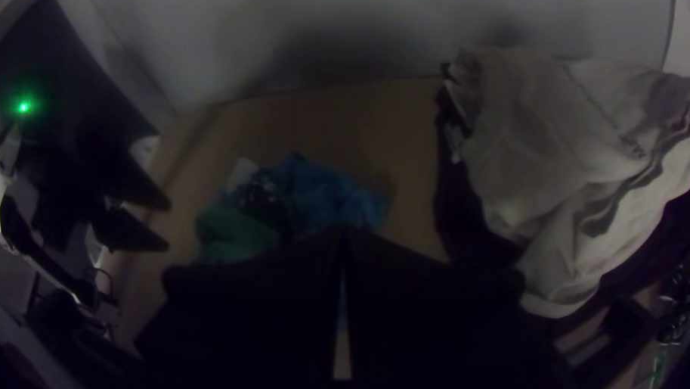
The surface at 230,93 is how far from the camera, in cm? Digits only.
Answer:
83.2
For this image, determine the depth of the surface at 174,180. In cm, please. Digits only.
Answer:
57.1
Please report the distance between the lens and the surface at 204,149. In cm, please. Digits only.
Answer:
58.3
